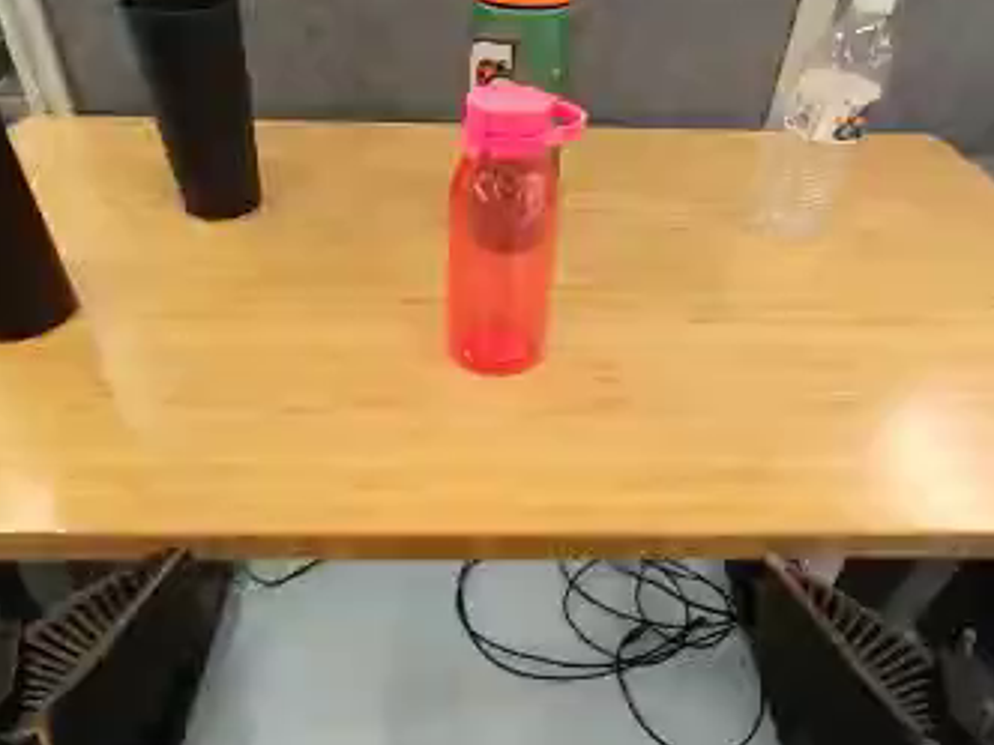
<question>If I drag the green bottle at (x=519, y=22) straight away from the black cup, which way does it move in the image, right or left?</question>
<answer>right</answer>
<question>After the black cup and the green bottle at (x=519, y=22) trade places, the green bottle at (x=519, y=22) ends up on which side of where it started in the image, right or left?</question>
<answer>left</answer>
